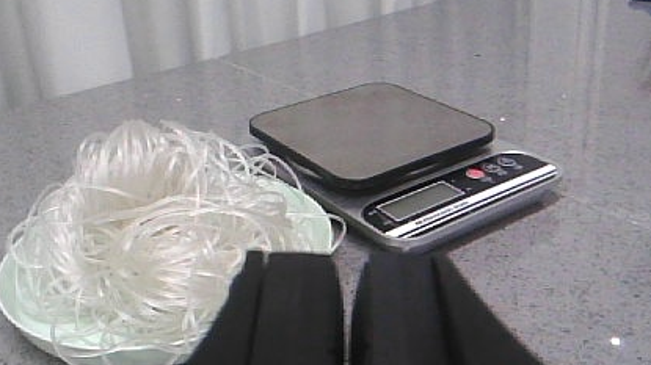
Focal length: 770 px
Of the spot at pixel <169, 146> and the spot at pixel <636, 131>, the spot at pixel <169, 146> is higher.
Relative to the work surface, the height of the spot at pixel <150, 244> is 5.5 cm.
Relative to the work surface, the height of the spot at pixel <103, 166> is 8.4 cm.
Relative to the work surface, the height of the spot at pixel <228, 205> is 6.2 cm.
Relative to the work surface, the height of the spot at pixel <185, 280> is 4.6 cm.
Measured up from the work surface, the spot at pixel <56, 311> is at 1.8 cm.
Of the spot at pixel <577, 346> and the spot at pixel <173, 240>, the spot at pixel <173, 240> is higher.
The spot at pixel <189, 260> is 5.0 cm above the work surface.
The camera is 24.3 cm above the work surface.
